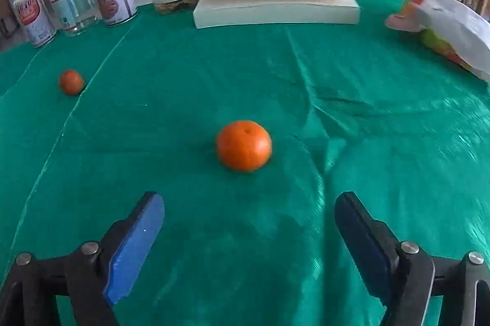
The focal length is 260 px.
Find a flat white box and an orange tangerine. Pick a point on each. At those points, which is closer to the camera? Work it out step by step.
Flat white box: at (276, 3), depth ≈ 27.7 cm
Orange tangerine: at (244, 145), depth ≈ 15.3 cm
Comparison: 15.3 < 27.7
Closer to the camera: orange tangerine
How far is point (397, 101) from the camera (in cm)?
19.2
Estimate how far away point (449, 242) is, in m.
0.111
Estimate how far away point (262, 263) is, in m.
0.125
